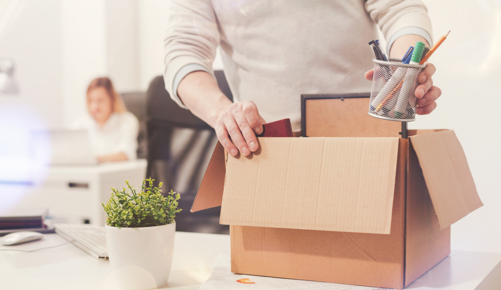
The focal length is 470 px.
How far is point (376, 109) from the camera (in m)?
0.770
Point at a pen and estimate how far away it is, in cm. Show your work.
Position in the image: (408, 81)
Edges: (398, 117), (421, 42)
Span in the image = √((421 - 398)² + (117 - 42)²) = 78 px
Physical span ≈ 12.4 cm
Depth = focal length · physical span / span in the image = 470 · 12.4 / 78 = 74.7 cm
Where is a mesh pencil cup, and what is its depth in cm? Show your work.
Position in the image: (394, 90)
Edges: (391, 120), (397, 59)
Span in the image = √((397 - 391)² + (120 - 59)²) = 61 px
Physical span ≈ 9.9 cm
Depth = focal length · physical span / span in the image = 470 · 9.9 / 61 = 76.3 cm
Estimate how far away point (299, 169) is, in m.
0.741
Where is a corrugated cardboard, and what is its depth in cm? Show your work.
Position in the image: (313, 185)
Edges: (224, 190), (394, 179)
Span in the image = √((394 - 224)² + (190 - 179)²) = 170 px
Physical span ≈ 26.1 cm
Depth = focal length · physical span / span in the image = 470 · 26.1 / 170 = 72.2 cm
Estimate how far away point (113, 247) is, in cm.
72.8
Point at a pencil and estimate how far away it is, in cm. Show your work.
Position in the image: (433, 48)
Edges: (420, 64), (450, 30)
Span in the image = √((450 - 420)² + (64 - 30)²) = 45 px
Physical span ≈ 7.3 cm
Depth = focal length · physical span / span in the image = 470 · 7.3 / 45 = 76.2 cm
